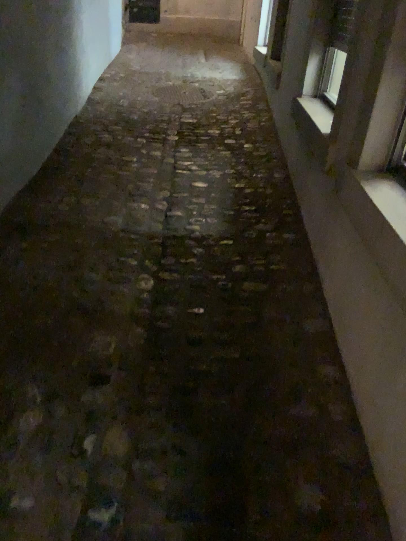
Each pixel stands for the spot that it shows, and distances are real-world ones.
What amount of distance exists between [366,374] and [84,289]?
118 centimetres

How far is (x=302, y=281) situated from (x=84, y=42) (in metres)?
3.39

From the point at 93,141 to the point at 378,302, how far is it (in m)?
2.68

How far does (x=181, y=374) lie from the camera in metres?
1.60

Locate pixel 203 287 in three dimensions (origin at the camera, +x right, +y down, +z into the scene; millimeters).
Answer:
(4, 103, 2023)

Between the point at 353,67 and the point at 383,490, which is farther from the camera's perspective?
the point at 353,67

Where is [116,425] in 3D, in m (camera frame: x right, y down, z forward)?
(-0.27, 0.51, 1.41)

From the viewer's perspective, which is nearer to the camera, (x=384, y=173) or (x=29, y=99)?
(x=384, y=173)

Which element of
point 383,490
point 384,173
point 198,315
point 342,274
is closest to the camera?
point 383,490

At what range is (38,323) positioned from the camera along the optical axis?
1750mm

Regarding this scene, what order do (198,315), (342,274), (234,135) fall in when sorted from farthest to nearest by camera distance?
(234,135) > (198,315) > (342,274)

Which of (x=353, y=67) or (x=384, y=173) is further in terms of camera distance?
(x=353, y=67)

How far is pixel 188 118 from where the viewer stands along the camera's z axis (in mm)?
4102

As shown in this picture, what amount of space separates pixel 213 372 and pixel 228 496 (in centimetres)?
44

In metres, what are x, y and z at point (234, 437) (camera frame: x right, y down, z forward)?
(0.10, 0.54, 1.40)

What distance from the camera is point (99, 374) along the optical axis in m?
1.59

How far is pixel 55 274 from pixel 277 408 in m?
1.13

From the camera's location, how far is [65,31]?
3.45 meters

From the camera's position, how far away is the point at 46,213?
245cm

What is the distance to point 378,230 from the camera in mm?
1355

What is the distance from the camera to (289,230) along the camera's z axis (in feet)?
8.02

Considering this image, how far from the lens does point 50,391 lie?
150 cm

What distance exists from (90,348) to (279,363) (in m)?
0.70
